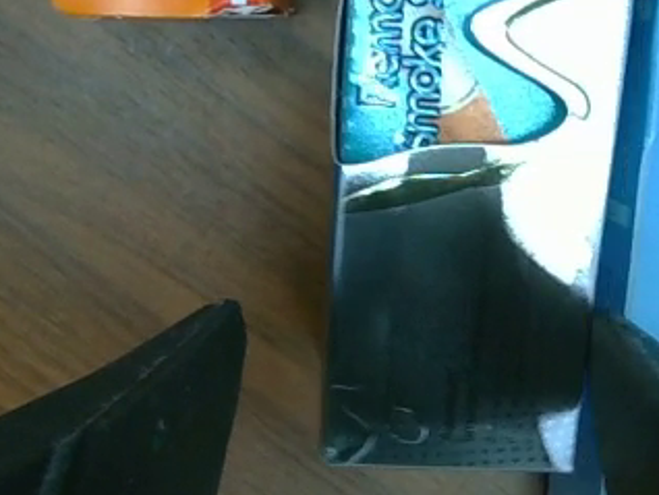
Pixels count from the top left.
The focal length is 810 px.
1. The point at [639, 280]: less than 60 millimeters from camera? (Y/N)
N
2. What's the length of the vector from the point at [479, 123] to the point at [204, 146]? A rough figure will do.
68 millimeters
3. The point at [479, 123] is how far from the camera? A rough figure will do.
132 millimeters
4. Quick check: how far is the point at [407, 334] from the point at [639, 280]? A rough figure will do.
45 millimeters
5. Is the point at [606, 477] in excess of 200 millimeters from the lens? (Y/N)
N
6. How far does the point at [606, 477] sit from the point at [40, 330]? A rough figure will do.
126 millimeters
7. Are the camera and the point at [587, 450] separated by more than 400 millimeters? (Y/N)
N
